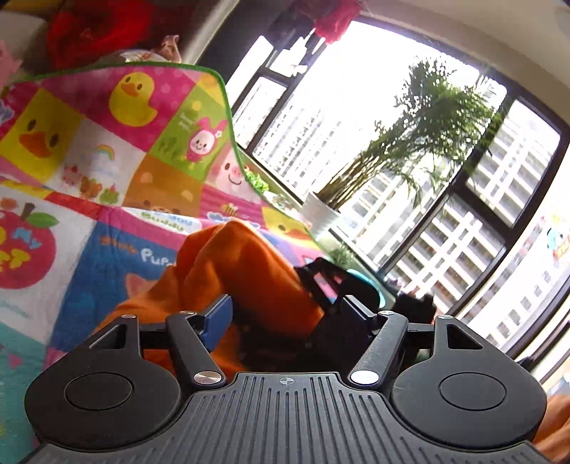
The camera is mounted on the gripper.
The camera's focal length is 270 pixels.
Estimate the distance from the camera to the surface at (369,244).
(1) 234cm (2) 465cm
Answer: 1
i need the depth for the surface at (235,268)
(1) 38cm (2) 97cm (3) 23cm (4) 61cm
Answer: 3
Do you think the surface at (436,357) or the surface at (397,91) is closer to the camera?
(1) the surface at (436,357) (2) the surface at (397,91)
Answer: 1
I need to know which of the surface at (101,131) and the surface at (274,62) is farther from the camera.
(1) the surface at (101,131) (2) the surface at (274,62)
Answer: 2
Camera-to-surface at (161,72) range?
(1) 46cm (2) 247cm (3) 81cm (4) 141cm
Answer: 1
